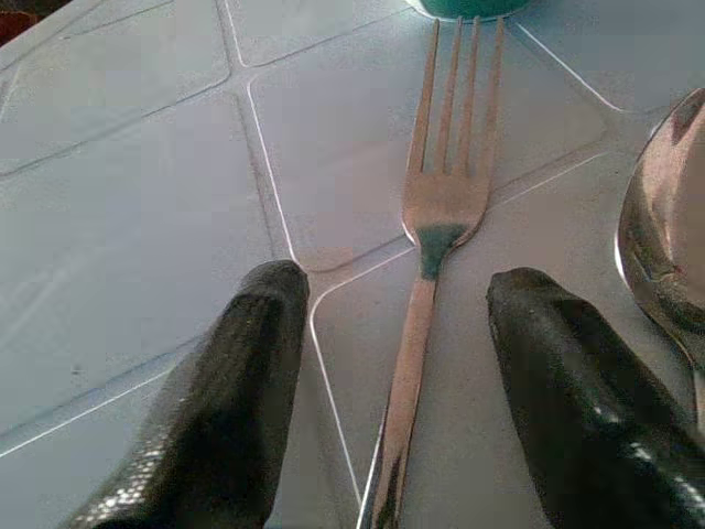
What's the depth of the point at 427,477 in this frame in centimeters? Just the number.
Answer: 8.8
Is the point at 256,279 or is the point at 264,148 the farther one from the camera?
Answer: point at 264,148
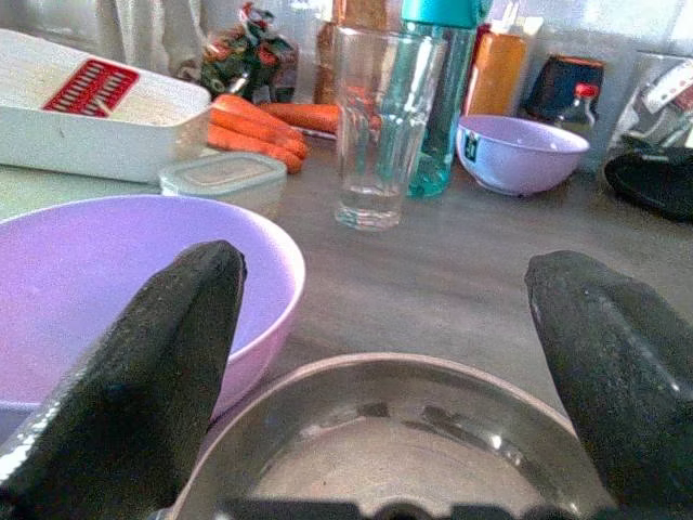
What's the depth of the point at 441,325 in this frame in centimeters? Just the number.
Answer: 25.9
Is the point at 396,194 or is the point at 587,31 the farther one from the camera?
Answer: point at 587,31
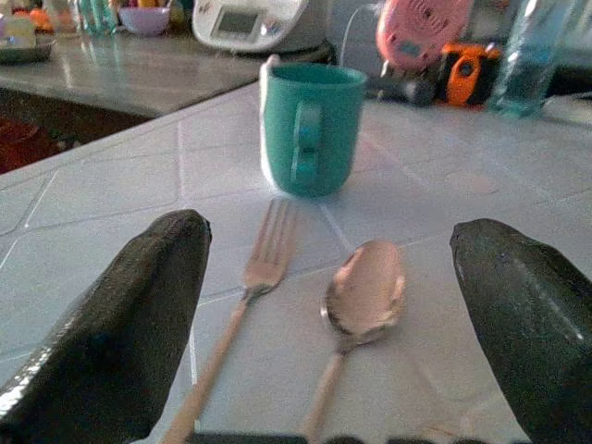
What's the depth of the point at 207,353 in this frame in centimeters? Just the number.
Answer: 17.6
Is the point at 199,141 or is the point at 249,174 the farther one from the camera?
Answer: point at 199,141
